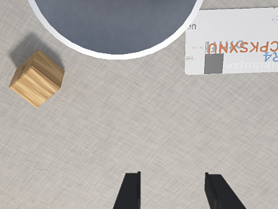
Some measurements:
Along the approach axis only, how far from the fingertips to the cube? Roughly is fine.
19 centimeters

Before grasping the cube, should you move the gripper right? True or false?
false

